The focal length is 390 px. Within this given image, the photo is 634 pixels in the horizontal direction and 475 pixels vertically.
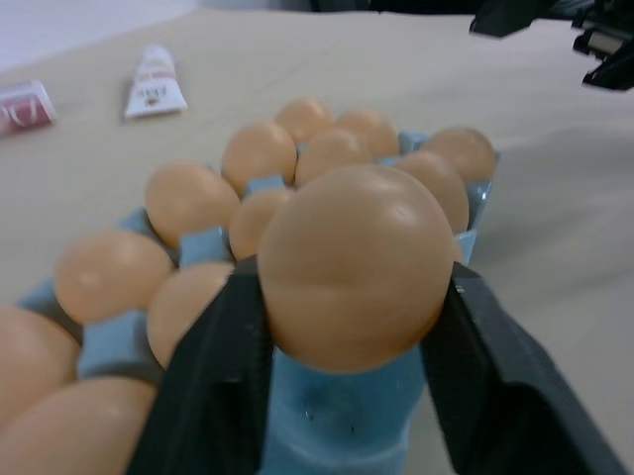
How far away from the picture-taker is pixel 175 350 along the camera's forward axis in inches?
2.53

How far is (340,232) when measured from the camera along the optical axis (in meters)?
0.071

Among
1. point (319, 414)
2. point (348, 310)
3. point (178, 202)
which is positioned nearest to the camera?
point (348, 310)

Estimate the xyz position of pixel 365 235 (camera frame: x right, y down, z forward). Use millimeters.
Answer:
(9, -1, 70)

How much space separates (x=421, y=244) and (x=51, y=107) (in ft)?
1.404

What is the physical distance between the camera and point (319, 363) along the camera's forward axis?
7.6 centimetres

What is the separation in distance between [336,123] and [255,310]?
0.180 meters

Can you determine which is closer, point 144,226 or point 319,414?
point 319,414

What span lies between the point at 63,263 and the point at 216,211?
0.059 meters

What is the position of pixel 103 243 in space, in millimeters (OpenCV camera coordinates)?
(-74, 2, 134)

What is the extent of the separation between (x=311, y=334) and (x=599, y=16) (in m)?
0.233

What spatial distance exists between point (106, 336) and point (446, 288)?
0.107 m

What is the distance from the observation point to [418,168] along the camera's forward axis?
177 millimetres

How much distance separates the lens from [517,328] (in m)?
0.066

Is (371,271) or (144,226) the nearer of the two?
(371,271)

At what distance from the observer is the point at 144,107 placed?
15.57 inches

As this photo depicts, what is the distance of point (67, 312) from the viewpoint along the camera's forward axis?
0.428 feet

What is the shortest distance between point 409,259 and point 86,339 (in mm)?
107

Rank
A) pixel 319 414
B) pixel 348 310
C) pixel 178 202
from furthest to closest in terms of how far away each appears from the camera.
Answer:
pixel 178 202
pixel 319 414
pixel 348 310

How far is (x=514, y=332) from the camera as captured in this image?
6.5 centimetres

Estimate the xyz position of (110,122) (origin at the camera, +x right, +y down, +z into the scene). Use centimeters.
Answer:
(-21.0, -11.9, 39.3)

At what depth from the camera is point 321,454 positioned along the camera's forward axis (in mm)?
96

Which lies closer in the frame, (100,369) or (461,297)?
(461,297)
